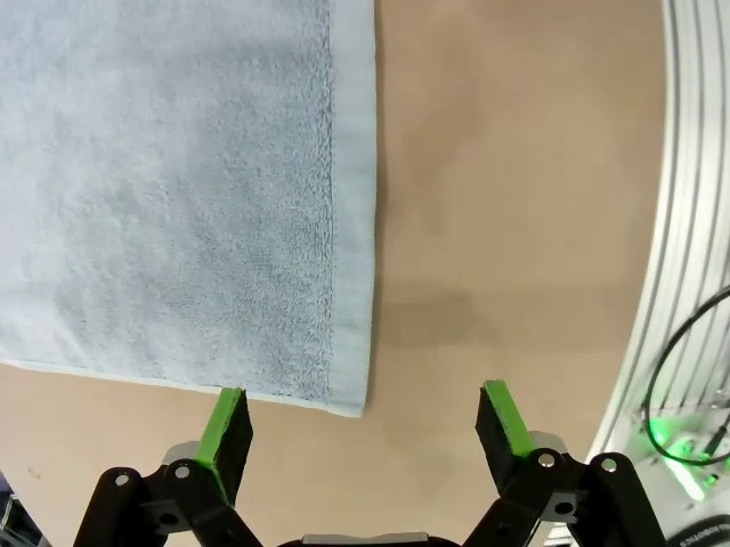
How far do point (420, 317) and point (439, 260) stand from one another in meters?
0.029

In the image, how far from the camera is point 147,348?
0.217 metres

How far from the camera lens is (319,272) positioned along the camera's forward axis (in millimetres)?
189

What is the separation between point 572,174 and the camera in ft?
0.526

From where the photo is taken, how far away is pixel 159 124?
17.2cm

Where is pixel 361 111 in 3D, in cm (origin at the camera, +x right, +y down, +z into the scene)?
(-0.1, -7.0, 16.2)

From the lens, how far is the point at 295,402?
0.216 m

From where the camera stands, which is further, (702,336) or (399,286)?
(702,336)

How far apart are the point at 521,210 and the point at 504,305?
0.045 m

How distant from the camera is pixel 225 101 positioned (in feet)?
0.545

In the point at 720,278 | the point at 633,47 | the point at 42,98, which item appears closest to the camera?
the point at 633,47

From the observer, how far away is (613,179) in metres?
0.158

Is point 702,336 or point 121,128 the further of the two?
point 702,336

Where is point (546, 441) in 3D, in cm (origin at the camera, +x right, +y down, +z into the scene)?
(5.2, 4.5, 10.3)

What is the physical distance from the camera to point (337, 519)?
0.821 ft

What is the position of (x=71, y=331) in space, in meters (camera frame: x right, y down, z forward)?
(-0.191, 0.033, 0.222)

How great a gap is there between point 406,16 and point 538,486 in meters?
0.172

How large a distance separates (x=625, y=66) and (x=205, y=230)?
0.210 meters

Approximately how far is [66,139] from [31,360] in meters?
0.177

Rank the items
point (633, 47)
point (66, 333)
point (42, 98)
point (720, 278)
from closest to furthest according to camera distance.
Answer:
point (633, 47), point (42, 98), point (66, 333), point (720, 278)

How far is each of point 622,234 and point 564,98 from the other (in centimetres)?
6.8

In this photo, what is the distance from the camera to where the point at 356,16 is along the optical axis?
14.8 cm

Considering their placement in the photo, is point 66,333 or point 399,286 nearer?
point 399,286
